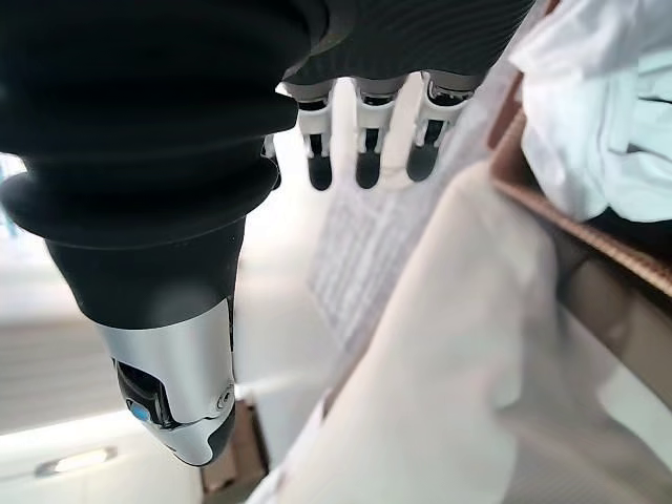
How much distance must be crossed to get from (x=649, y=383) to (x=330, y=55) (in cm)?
42.1

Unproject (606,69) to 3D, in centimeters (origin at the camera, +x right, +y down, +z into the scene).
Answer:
(26.0, -18.2, 30.4)

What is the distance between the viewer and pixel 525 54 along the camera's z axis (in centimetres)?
35.9

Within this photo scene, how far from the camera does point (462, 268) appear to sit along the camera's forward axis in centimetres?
41.5

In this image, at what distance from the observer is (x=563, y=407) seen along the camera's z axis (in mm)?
325

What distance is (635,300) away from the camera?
1.132 feet

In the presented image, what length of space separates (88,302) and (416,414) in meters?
0.35

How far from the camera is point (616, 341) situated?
1.125 ft

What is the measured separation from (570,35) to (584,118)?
0.08m

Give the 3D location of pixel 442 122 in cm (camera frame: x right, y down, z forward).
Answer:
(4.9, -6.0, 13.7)

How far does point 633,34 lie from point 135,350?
17.77 inches

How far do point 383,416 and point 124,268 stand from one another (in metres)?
0.37

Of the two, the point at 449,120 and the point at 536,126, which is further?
the point at 536,126

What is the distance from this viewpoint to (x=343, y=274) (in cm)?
119.5

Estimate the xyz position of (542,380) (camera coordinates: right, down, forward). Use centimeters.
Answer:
(22.1, 11.5, 33.8)

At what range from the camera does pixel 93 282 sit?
7.4 cm

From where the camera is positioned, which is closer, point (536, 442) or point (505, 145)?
point (536, 442)

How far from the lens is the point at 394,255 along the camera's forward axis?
971 millimetres

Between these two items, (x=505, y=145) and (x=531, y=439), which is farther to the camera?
(x=505, y=145)

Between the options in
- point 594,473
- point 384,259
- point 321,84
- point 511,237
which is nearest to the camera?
point 321,84

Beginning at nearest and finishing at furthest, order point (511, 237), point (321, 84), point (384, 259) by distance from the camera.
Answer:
1. point (321, 84)
2. point (511, 237)
3. point (384, 259)

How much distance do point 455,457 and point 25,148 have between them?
37.2 cm

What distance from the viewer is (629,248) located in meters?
0.35
